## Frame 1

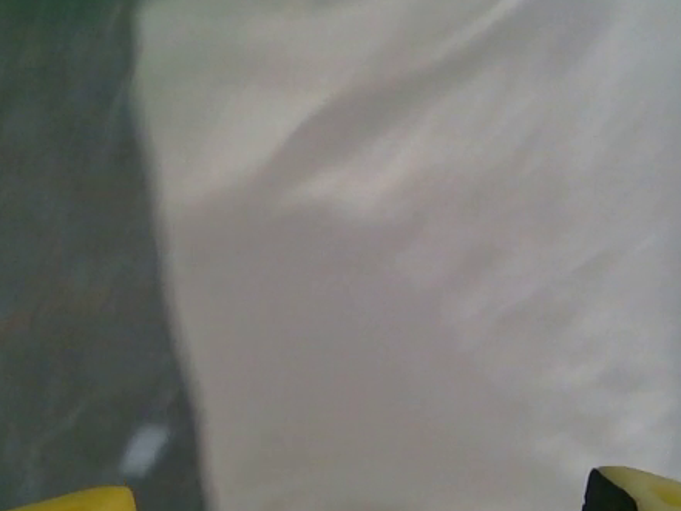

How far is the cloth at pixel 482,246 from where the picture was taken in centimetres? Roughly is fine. 18 cm
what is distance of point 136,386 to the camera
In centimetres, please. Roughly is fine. 18 cm
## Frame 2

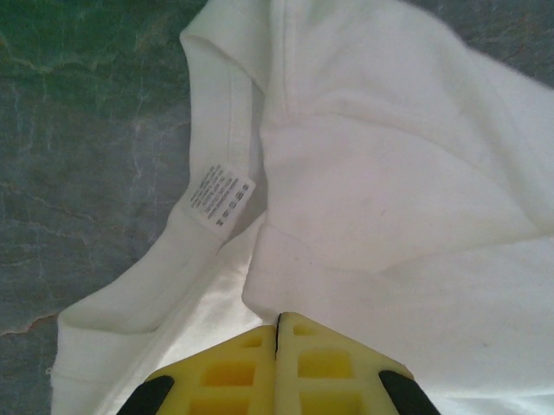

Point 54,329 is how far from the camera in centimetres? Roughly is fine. 16 cm
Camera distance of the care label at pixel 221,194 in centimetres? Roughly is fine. 16 cm
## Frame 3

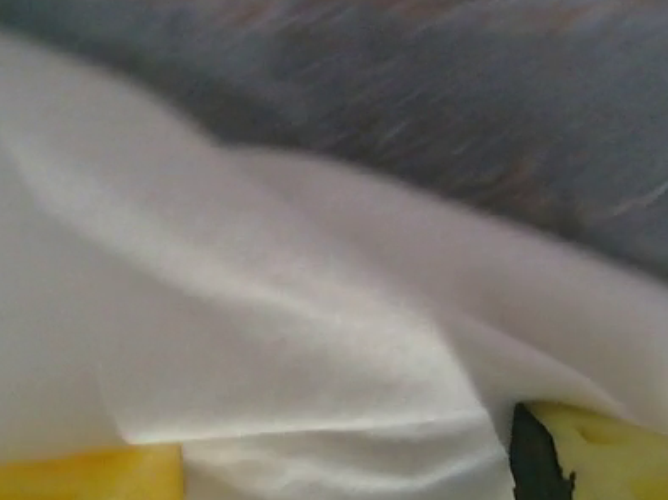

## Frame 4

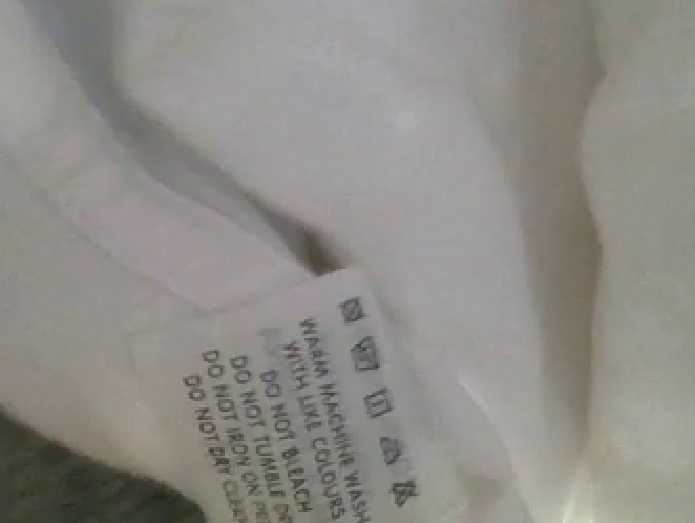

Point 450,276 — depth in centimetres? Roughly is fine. 11 cm
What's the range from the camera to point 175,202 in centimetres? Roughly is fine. 9 cm
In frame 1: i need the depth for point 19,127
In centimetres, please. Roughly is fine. 18 cm
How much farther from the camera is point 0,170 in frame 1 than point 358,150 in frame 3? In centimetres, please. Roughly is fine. 9 cm
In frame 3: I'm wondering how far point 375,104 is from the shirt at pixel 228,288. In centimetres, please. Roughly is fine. 3 cm
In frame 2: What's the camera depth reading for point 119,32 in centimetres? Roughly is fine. 16 cm
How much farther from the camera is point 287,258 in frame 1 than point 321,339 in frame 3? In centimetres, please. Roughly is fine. 8 cm
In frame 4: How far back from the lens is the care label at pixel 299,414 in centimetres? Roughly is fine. 9 cm
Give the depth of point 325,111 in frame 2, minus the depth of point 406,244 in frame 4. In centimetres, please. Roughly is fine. 6 cm
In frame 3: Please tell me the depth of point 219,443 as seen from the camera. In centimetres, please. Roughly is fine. 10 cm
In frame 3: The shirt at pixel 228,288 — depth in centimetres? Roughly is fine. 10 cm
